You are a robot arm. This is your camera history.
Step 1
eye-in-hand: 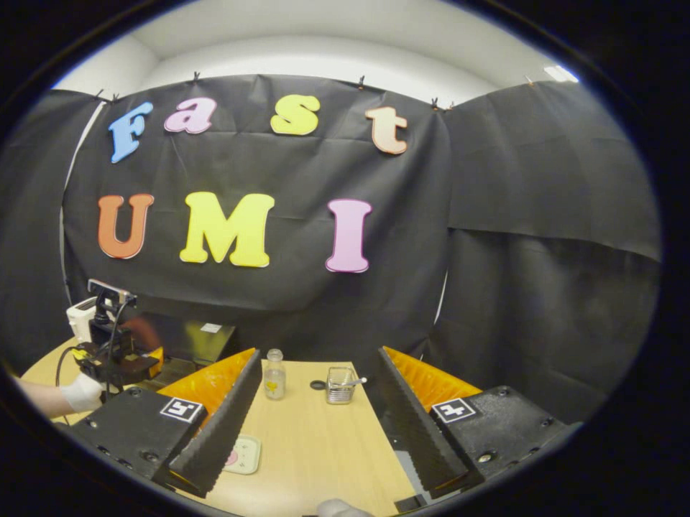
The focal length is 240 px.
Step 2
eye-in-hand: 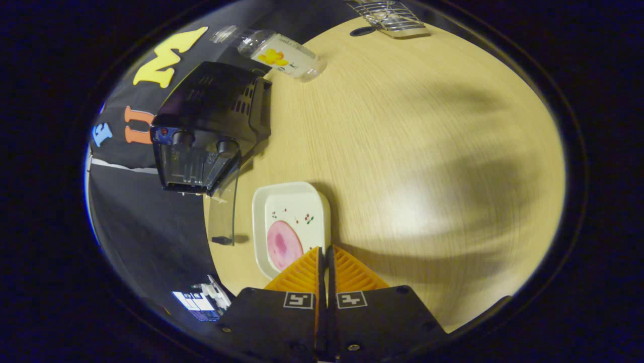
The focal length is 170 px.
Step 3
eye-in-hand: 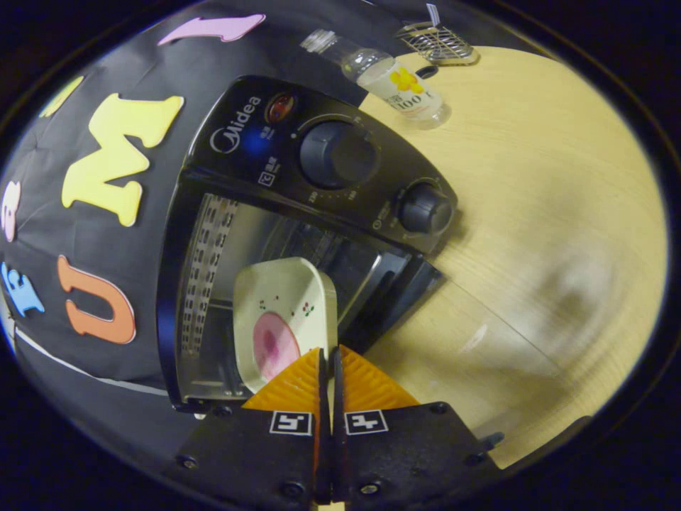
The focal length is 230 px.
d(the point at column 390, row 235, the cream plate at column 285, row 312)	0.112 m
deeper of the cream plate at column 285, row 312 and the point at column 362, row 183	the cream plate at column 285, row 312
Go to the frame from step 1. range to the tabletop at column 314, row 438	0.385 m
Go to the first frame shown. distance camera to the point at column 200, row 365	0.381 m
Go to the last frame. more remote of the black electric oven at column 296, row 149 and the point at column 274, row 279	the point at column 274, row 279
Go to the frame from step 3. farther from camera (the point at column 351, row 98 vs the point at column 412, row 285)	the point at column 351, row 98
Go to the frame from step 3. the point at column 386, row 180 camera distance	0.120 m
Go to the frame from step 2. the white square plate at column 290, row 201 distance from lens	0.194 m
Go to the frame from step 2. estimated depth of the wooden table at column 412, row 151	0.113 m
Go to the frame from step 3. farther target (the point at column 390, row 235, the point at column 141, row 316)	the point at column 141, row 316
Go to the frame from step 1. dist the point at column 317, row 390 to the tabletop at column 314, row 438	0.211 m
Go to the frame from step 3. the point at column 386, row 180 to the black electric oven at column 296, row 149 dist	0.055 m
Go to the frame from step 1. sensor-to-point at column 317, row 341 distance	0.857 m
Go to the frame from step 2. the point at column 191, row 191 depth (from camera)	0.363 m
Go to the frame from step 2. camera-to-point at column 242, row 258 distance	0.312 m
